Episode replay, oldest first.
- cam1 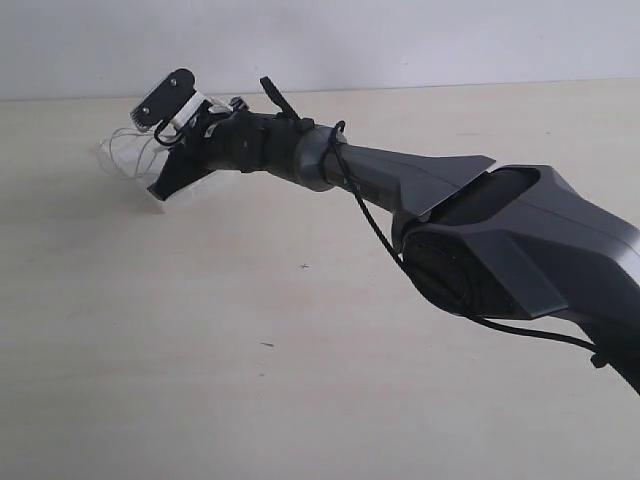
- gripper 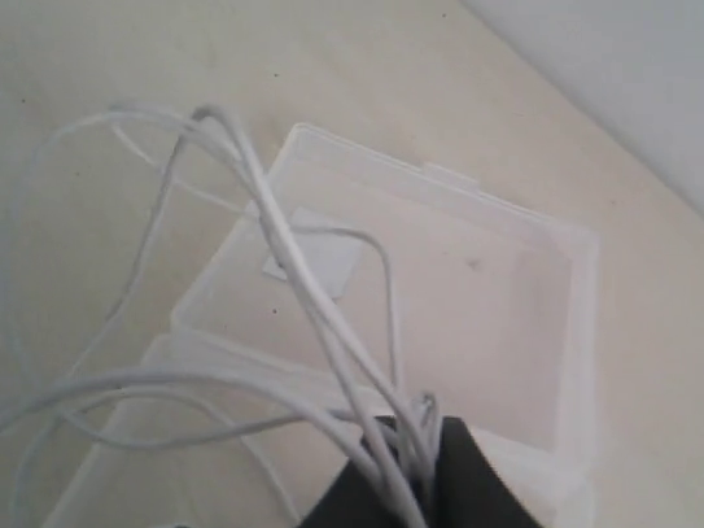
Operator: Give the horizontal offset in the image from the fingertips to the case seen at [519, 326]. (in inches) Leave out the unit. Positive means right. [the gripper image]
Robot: 1.3
